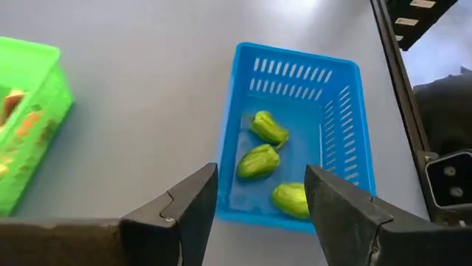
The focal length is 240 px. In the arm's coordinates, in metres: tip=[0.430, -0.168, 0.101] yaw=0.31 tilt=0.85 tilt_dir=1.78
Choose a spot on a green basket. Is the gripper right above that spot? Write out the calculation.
Green basket: pixel (40, 56)
Spot straight below the gripper: (236, 218)
Gap right in the picture ≈ -0.169 m
Gap up in the picture ≈ 0.113 m
Picture right, in the arm's axes = (cos(yaw), sin(yaw)) = (cos(0.31), sin(0.31)) = (0.952, 0.305)
Picture up, in the arm's axes = (-sin(yaw), cos(yaw)) = (-0.305, 0.952)
Move = gap right × picture right + gap up × picture up = -0.169 × (0.952, 0.305) + 0.113 × (-0.305, 0.952) = (-0.195, 0.056) m
New position = tip + move = (0.430, -0.168) + (-0.195, 0.056) = (0.235, -0.112) m
Distance to move = √((-0.195)² + 0.056²) = 0.203 m
Lined up (within 0.02 m)? 0.203 ≥ 0.02, so no
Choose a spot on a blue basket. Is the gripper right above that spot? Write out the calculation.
Blue basket: pixel (300, 85)
Spot straight below the gripper: (236, 218)
Gap right in the picture ≈ 0.061 m
Gap up in the picture ≈ 0.126 m
Picture right, in the arm's axes = (cos(yaw), sin(yaw)) = (cos(0.31), sin(0.31)) = (0.952, 0.305)
Picture up, in the arm's axes = (-sin(yaw), cos(yaw)) = (-0.305, 0.952)
Move = gap right × picture right + gap up × picture up = 0.061 × (0.952, 0.305) + 0.126 × (-0.305, 0.952) = (0.020, 0.139) m
New position = tip + move = (0.430, -0.168) + (0.020, 0.139) = (0.450, -0.029) m
Distance to move = √(0.020² + 0.139²) = 0.140 m
Lined up (within 0.02 m)? 0.140 ≥ 0.02, so no
